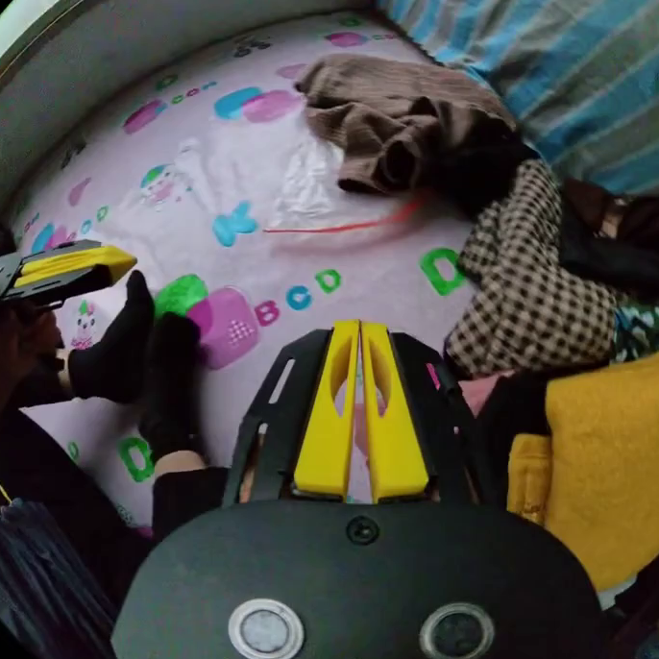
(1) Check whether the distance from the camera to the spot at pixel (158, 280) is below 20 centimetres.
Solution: No
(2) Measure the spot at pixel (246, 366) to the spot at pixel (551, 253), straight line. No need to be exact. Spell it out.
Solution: Fifty-eight centimetres
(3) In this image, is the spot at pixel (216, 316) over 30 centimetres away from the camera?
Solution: Yes
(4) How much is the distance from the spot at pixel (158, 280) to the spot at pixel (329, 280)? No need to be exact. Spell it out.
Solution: Thirty-four centimetres
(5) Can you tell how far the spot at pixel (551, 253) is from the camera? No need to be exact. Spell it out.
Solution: Thirty-six centimetres
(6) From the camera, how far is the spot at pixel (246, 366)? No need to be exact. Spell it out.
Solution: Forty-five centimetres
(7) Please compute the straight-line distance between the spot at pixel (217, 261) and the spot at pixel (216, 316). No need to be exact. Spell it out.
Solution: Ten centimetres
